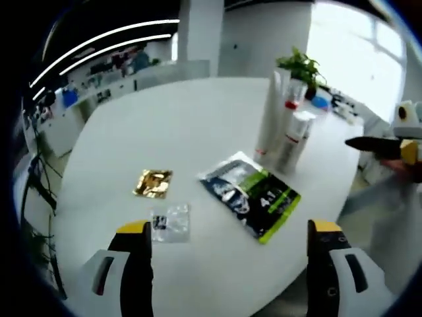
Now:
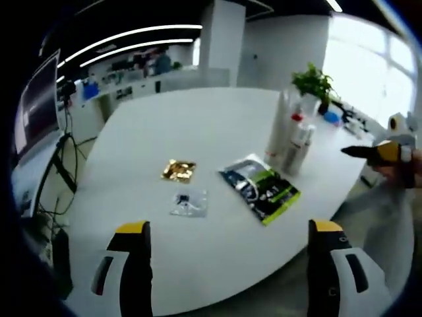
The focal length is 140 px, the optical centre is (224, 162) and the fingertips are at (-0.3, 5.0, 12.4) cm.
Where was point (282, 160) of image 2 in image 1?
[275, 158]
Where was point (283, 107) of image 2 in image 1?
[276, 93]
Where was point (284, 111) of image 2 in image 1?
[277, 99]
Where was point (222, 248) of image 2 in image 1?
[213, 277]
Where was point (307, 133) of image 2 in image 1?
[306, 125]
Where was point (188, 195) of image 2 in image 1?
[166, 215]
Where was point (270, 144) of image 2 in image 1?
[261, 141]
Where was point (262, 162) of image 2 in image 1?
[252, 161]
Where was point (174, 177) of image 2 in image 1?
[148, 192]
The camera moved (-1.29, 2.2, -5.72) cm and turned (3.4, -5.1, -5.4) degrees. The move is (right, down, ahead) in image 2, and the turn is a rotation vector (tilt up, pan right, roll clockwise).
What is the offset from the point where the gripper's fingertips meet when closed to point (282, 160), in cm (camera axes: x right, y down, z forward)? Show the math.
Same point in image 1: (275, 158)
Lens distortion: small
With the camera's turn undone = (275, 158) rotated by (-3.4, 5.1, 5.4) degrees = (289, 172)
Disparity in y = 172 − 160 = 12 px
Pixels from centre = 172 − 162 = 10 px
Depth = (focal length × move down − pixels from centre × move ahead) ÷ disparity = (140 × 2.2 − 10 × (-5.72)) ÷ 12 = (308 − (-57.2)) ÷ 12 = 365.2 ÷ 12 = 30.4 cm
Right of the camera ≈ 13.5 cm
Down from the camera ≈ -0.4 cm
From the fingertips = (right, down, depth) − fingertips = (13.5, -0.4, 30.4) − (-0.3, 5.0, 12.4) = (13.8, -5.4, 18.0) cm
Is that point where the fingertips would close? no
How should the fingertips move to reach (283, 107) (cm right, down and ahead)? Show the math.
Same point in image 1: (276, 93)
Lens distortion: too large to triangulate
Depth ≈ 23.7 cm
Right of the camera ≈ 11.5 cm
Down from the camera ≈ -10.6 cm
From the fingertips = (right, down, depth) − fingertips = (11.5, -10.6, 23.7) − (-0.3, 5.0, 12.4) = (11.8, -15.6, 11.3) cm
Is that point where the fingertips would close? no
